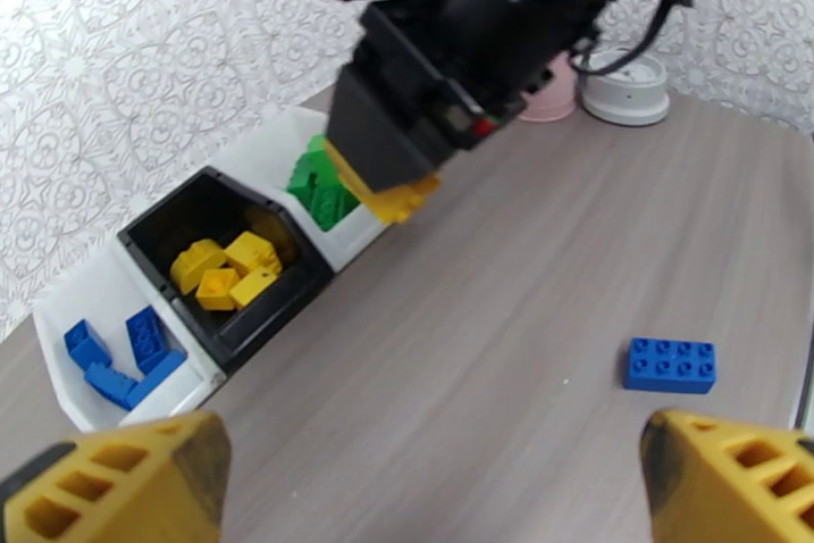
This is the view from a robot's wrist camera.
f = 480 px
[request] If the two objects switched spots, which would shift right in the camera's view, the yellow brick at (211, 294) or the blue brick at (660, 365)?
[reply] The yellow brick.
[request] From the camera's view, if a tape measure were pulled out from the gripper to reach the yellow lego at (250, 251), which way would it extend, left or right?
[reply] Left.
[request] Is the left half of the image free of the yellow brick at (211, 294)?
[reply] No.
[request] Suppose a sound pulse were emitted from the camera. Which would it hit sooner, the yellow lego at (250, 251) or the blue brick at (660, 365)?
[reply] The blue brick.
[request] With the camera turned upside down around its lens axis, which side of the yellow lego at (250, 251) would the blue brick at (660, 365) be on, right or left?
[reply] Left.
